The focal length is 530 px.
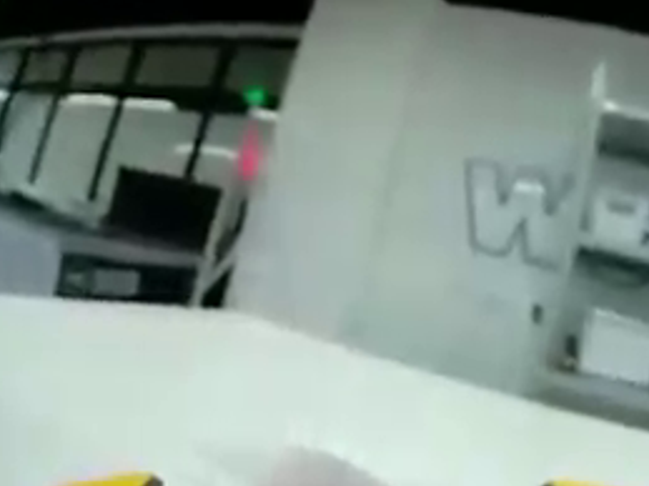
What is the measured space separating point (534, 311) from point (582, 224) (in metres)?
0.60

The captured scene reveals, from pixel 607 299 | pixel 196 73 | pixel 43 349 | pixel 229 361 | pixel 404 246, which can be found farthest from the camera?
pixel 196 73

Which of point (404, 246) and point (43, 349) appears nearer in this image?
point (43, 349)

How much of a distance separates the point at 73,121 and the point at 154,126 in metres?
0.97

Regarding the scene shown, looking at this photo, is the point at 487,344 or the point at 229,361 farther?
the point at 487,344

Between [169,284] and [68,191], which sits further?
[68,191]

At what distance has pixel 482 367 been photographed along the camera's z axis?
260.8 cm

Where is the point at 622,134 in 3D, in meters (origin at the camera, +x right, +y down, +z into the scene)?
(1.372, -0.504, 2.148)

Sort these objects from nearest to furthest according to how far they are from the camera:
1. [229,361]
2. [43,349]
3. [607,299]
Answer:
[43,349] < [229,361] < [607,299]

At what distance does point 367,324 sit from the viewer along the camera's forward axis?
111.19 inches

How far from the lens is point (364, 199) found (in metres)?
2.79

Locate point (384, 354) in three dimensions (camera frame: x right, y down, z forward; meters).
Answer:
(0.318, 0.591, 2.771)

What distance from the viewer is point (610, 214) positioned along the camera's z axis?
204.4 centimetres

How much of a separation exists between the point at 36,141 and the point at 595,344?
4882mm

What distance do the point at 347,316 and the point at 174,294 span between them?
927mm

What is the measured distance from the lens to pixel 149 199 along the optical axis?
311.5cm

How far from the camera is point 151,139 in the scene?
415.3cm

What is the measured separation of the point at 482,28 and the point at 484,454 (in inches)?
113.14

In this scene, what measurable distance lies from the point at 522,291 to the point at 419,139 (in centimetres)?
100.7

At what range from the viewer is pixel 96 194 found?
424.0cm

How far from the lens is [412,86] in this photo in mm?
2825

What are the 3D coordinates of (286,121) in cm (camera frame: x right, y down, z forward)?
(-21.6, -69.8, 300.7)

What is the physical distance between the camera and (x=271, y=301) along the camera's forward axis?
2862 mm
